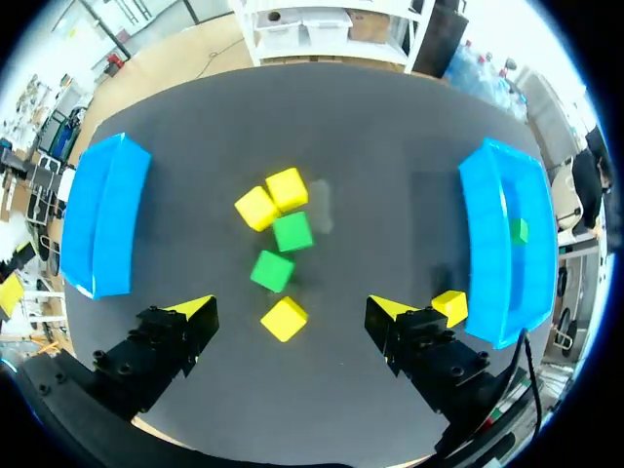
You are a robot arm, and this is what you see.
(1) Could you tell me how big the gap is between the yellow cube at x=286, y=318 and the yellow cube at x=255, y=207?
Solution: 0.066 m
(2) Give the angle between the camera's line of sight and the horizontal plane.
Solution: 82°
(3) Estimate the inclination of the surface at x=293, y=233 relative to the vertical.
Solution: 88°
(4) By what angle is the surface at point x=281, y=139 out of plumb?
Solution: 90°
